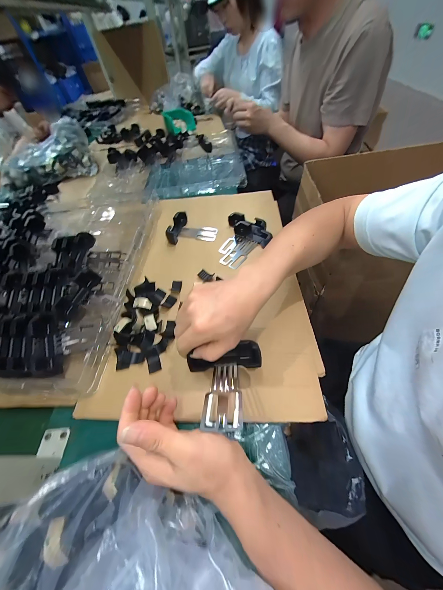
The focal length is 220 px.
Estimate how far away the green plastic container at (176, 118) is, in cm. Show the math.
Endpoints: (164, 124), (194, 117)
Physical size ≈ 13.7 cm
Apparent size = √((194 − 164)² + (124 − 117)²) = 31 px
Distance from the camera = focal length × physical size / apparent size = 220 × 13.7 / 31 = 97.2 cm
